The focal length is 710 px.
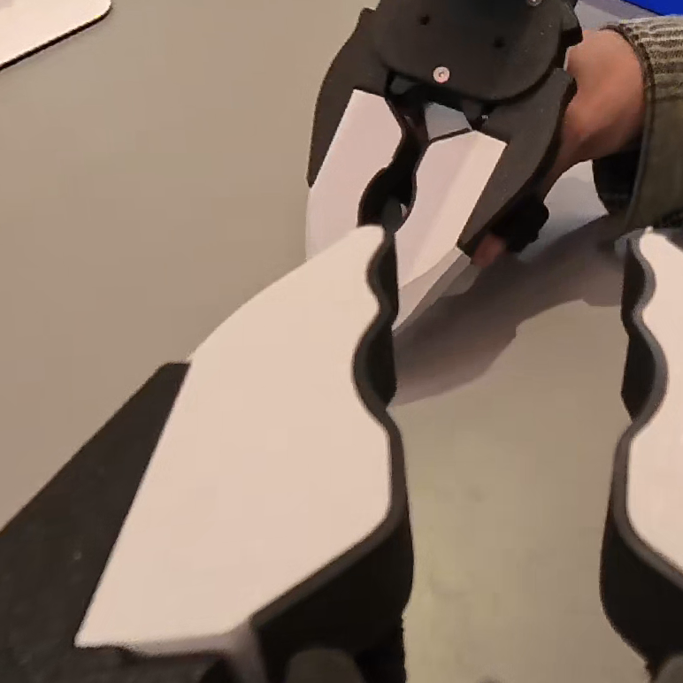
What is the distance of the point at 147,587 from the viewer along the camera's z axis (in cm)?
7.3

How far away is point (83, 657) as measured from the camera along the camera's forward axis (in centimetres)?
6.9

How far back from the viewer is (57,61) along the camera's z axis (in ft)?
1.347

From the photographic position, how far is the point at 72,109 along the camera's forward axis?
1.269ft

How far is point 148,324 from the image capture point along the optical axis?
0.304 meters

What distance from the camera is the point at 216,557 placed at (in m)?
0.075

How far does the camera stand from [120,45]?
1.390 ft

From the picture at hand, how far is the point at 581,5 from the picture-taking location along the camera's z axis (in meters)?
0.486

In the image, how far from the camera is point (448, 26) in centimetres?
24.8
